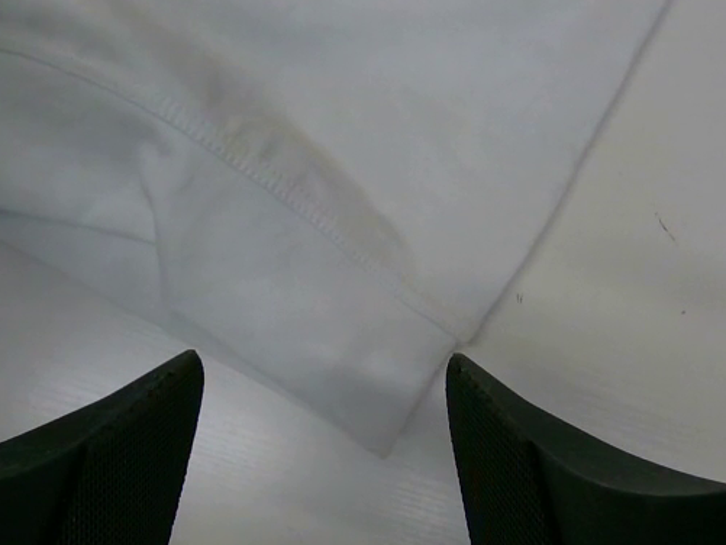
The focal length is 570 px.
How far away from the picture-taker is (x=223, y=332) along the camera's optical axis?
0.850 feet

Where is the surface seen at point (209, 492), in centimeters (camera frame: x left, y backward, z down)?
(7.2, -26.0, 10.3)

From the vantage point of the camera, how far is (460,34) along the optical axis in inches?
10.12

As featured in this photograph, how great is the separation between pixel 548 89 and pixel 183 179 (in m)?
0.168

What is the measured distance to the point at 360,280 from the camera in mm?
259

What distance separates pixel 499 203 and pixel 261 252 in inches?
4.31

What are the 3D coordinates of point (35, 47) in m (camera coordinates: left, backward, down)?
(0.147, -0.252, -0.101)

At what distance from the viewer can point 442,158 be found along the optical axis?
25.8cm

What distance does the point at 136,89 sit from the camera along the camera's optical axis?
249 mm

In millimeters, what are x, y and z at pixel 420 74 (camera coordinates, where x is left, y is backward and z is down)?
(-26, -257, -88)

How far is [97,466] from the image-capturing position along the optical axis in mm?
85

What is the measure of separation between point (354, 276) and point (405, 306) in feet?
0.088

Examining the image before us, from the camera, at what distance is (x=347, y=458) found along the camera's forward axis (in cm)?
26.0

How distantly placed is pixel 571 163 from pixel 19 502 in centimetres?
24.8

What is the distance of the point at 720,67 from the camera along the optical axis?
10.18 inches

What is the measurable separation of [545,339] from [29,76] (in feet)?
0.859

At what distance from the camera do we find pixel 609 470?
76 mm

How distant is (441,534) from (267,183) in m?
0.180
